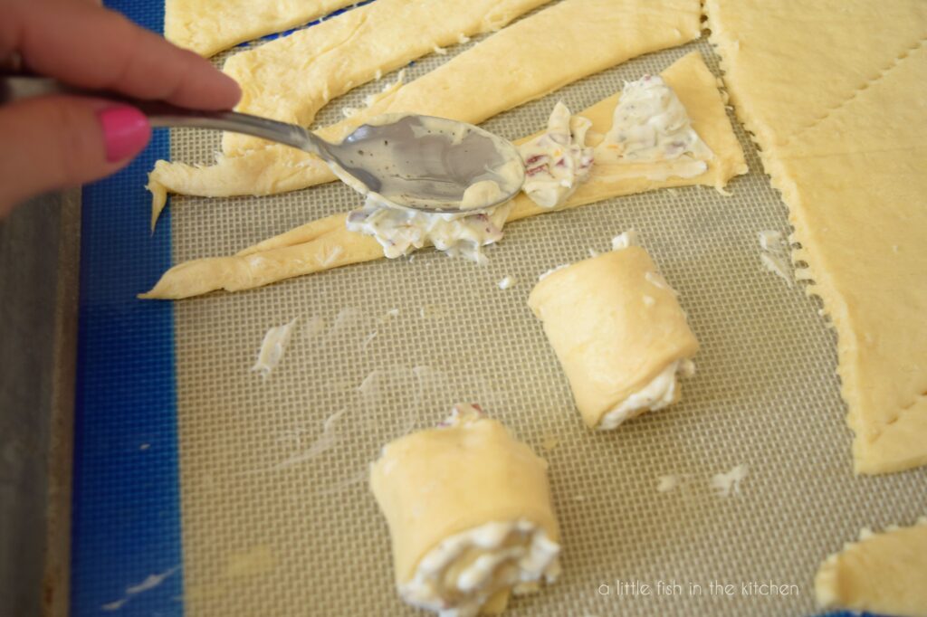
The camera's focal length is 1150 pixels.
<question>delta depth the point at (x=439, y=90) vs the crescent roll dough near (x=616, y=334)? In centimeters, please. Reply in plain English.</question>
<answer>I'd say 5.3 cm.</answer>
<question>From the camera, how far is the rolled crescent roll near (x=466, y=515)? In centimeters, please. Reply in plain English.</question>
<answer>Depth: 27.6 cm.</answer>
<question>What depth does the camera see the point at (x=515, y=58) at? In centimeters, please. Reply in plain English.</question>
<answer>The camera is 36.9 cm from the point at (x=515, y=58).</answer>
<question>The point at (x=426, y=397) — depth? In centimeters, please. Reply in plain English.</question>
<answer>Its depth is about 32.1 cm.</answer>
<question>Give me the range from the camera to the point at (x=417, y=466). In centimeters, please. Reply in plain English.</question>
<answer>28.6 cm from the camera.</answer>
<question>How distant is the crescent roll dough near (x=616, y=334) from the rolled crescent roll near (x=466, y=515)? In centimeters, please. Reply in plain English.</question>
<answer>It comes to 6.7 cm.</answer>
<question>What's the spatial distance between the point at (x=417, y=466) and the point at (x=439, y=90)? In centimeters, please. Reply in plain English.</question>
<answer>approx 13.1 cm</answer>
<question>what is distance between the point at (x=515, y=58) and the point at (x=426, y=397)
In centimeters, please. Reply in plain English.</question>
<answer>Roughly 11.8 cm.</answer>
